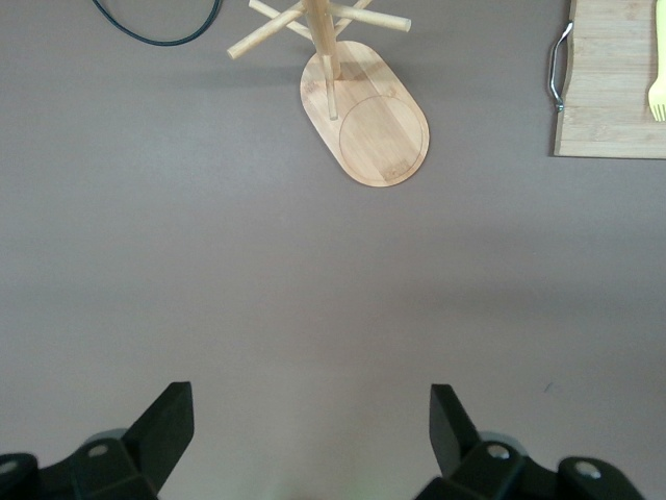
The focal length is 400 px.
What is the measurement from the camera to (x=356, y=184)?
23.67 inches

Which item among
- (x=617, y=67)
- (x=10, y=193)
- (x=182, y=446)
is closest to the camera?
(x=182, y=446)

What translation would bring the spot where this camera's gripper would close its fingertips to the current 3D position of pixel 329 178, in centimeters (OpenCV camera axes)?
(0.0, -17.5, 43.7)

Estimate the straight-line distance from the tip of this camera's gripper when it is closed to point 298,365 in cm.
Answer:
50.1

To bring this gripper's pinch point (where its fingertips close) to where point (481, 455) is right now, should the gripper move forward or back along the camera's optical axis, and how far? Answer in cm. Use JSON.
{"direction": "back", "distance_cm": 6.0}

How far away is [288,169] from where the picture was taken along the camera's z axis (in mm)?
602

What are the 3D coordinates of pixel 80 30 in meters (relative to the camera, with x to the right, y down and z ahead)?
(-0.374, -0.327, 0.585)

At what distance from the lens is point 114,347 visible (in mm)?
659

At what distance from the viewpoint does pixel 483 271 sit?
2.009 ft

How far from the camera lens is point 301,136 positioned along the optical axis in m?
0.594

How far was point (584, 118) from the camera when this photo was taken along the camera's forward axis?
0.555 meters

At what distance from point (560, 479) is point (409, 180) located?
1.731 ft

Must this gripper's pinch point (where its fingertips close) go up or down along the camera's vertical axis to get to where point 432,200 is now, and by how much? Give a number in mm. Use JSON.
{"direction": "up", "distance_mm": 142}

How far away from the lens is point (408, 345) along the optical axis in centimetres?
63.6

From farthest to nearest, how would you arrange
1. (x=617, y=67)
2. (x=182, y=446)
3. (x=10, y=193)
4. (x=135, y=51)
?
(x=10, y=193) → (x=135, y=51) → (x=617, y=67) → (x=182, y=446)

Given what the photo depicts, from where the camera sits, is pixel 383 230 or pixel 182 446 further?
pixel 383 230

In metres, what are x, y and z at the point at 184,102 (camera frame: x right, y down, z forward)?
(-0.224, -0.225, 0.594)

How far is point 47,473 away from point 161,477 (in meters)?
0.033

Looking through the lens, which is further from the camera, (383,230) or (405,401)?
(405,401)

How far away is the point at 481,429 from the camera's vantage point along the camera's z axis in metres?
0.653

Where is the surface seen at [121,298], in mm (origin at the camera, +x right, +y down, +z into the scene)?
(-346, 71, 646)

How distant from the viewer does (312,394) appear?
2.153 ft

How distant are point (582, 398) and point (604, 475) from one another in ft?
2.167

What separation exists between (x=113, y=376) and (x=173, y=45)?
53.2cm

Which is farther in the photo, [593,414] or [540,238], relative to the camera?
[593,414]

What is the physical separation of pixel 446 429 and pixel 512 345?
56.3cm

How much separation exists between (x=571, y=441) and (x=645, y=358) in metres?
0.174
